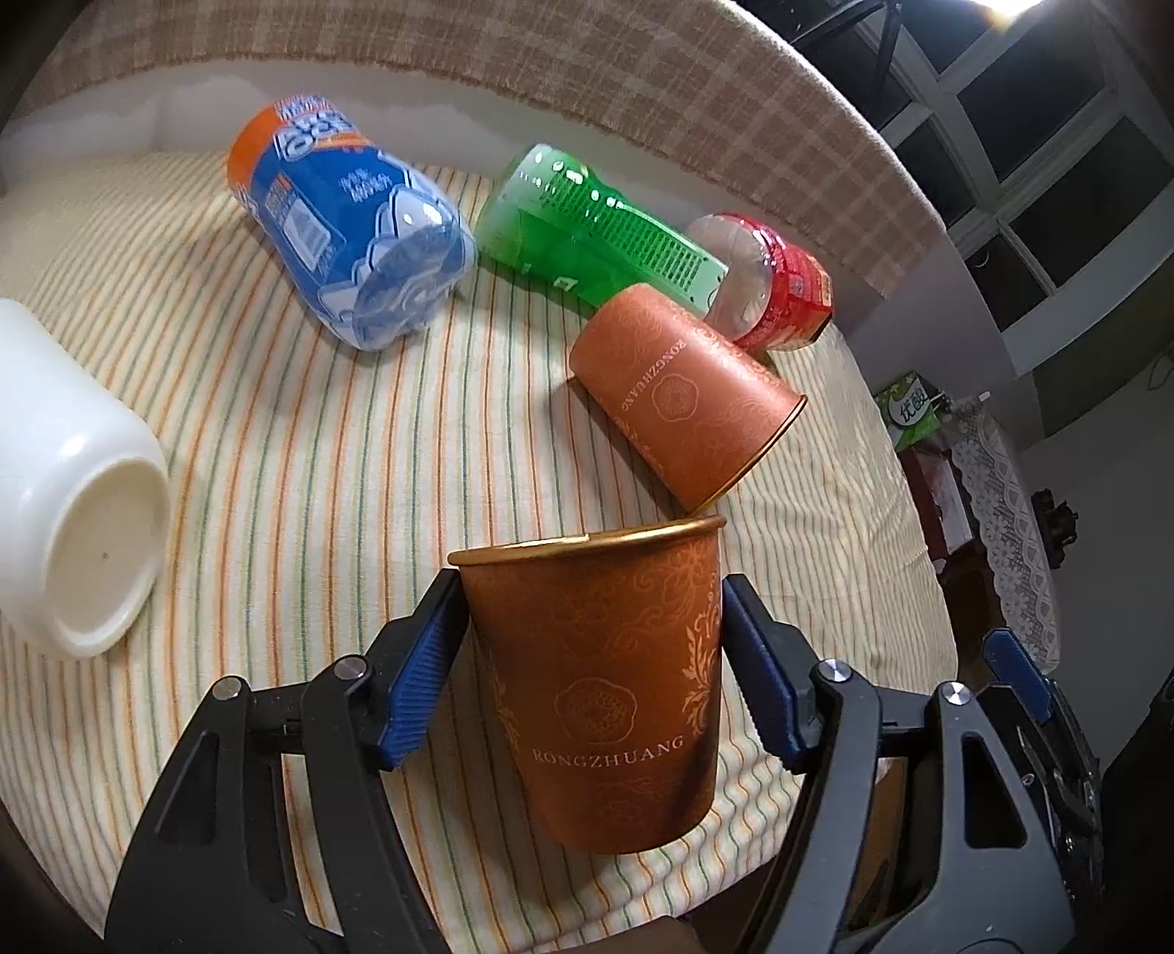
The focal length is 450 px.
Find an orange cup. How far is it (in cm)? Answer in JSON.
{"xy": [698, 409], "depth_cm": 15.9}
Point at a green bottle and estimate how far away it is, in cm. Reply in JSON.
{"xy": [552, 223], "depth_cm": 18.2}
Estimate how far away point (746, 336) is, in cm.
23.4
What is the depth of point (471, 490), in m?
0.160
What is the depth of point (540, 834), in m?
0.112
